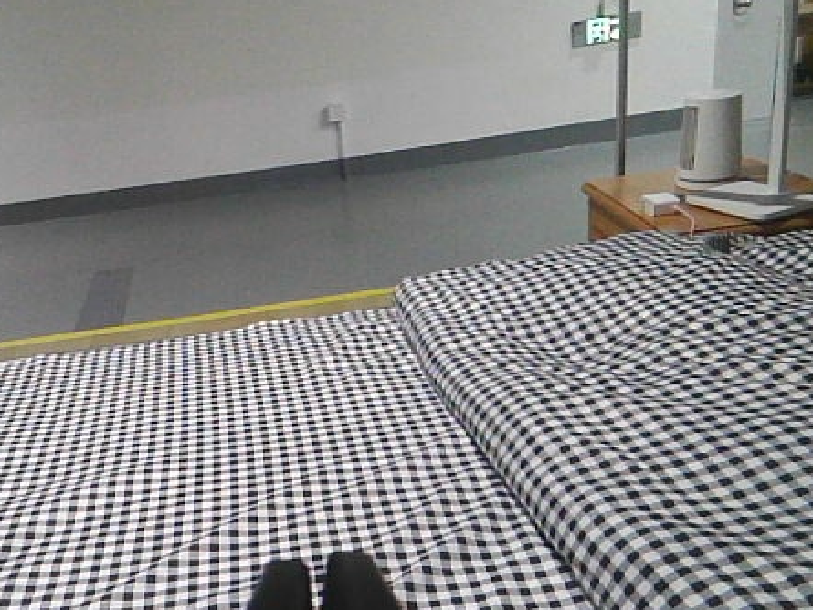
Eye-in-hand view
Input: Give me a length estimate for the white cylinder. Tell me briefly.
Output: The estimated length of the white cylinder is 0.6 ft.
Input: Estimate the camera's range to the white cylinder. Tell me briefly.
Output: The distance from the camera to the white cylinder is 6.1 ft.
